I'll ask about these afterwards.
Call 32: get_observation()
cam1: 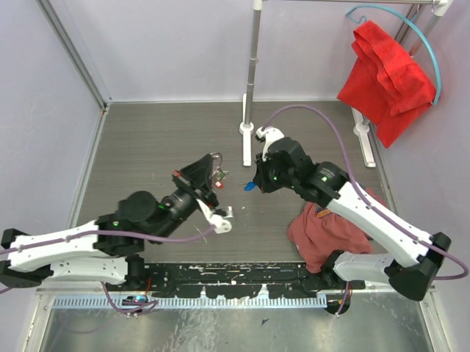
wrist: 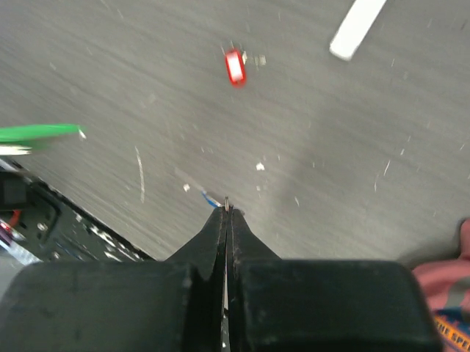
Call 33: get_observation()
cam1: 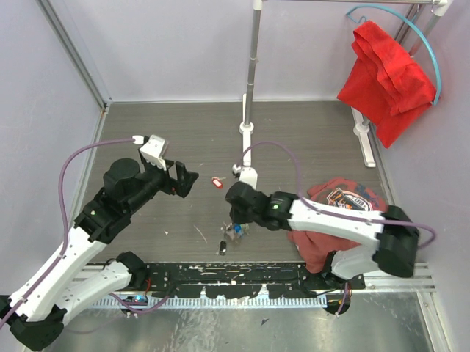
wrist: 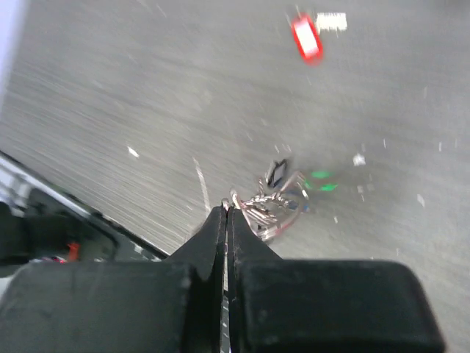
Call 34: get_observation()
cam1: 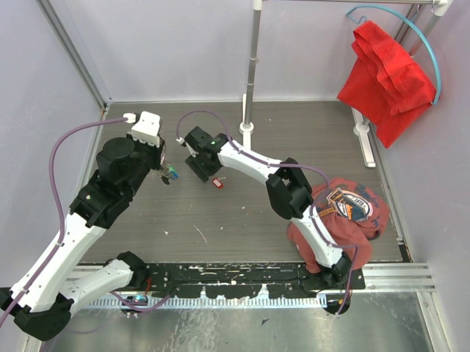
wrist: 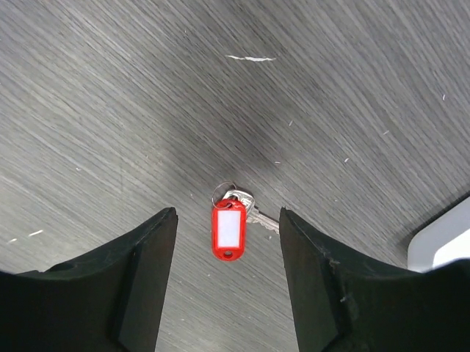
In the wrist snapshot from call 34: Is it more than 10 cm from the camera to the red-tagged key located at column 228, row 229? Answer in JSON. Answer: {"answer": true}
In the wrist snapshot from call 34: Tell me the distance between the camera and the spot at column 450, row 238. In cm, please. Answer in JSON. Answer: {"answer_cm": 18}
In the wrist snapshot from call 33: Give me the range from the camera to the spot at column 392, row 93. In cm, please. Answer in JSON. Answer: {"answer_cm": 26}
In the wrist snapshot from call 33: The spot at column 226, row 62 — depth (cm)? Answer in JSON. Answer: {"answer_cm": 32}
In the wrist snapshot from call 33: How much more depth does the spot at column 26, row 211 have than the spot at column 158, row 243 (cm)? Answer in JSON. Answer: {"answer_cm": 8}
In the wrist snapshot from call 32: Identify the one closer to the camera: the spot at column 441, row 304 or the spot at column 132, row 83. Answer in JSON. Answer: {"answer": "spot at column 441, row 304"}
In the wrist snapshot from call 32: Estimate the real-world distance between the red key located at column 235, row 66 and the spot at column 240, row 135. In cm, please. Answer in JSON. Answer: {"answer_cm": 9}
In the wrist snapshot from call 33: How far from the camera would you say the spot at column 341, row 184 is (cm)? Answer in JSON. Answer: {"answer_cm": 28}
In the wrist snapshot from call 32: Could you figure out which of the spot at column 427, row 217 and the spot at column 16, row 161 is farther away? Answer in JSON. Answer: {"answer": "spot at column 16, row 161"}
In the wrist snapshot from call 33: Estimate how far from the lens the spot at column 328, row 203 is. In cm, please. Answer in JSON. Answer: {"answer_cm": 28}
